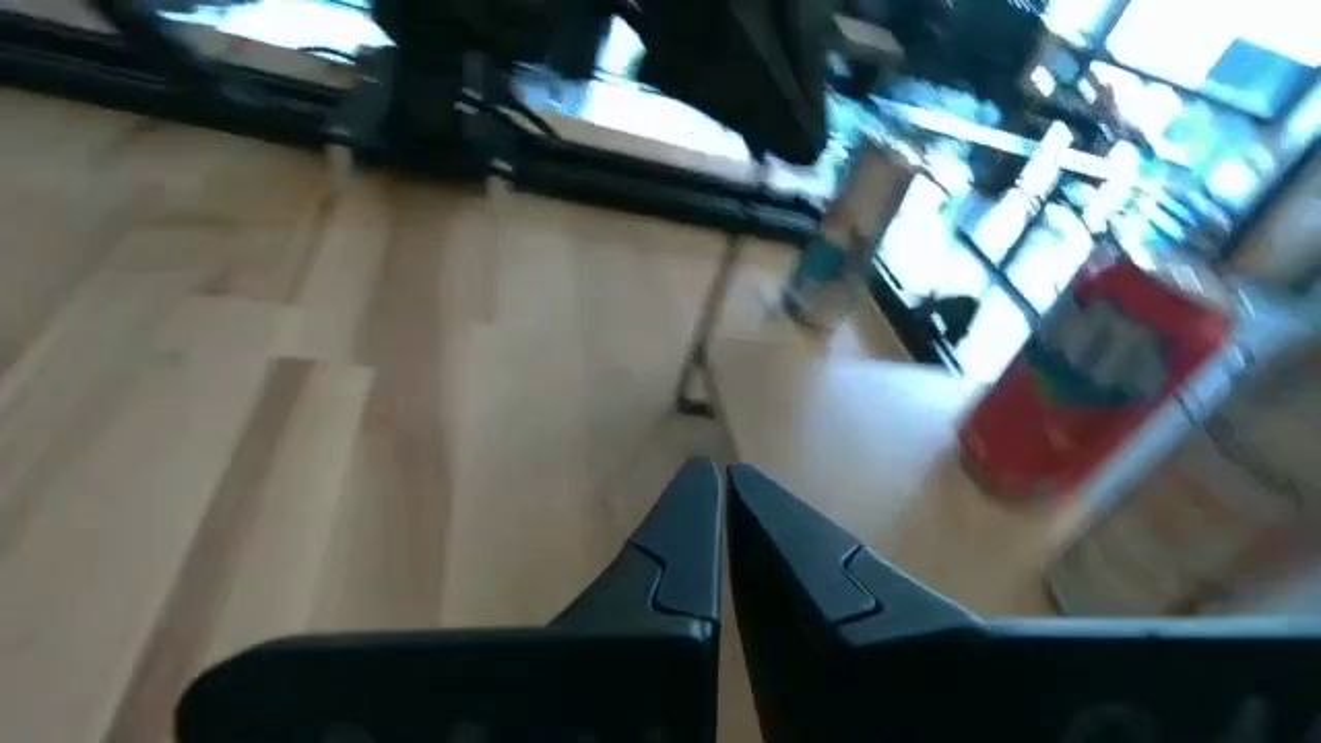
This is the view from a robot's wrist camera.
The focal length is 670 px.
> Estimate how far from the lens the red canned beverage is. Report lengths in centimeters. Roughly is fine. Tell me briefly.
Roughly 26 centimetres.
> How far does the red canned beverage extend at its longest? Report lengths in centimeters. Roughly is fine. Tell me briefly.
Best guess, 12 centimetres.
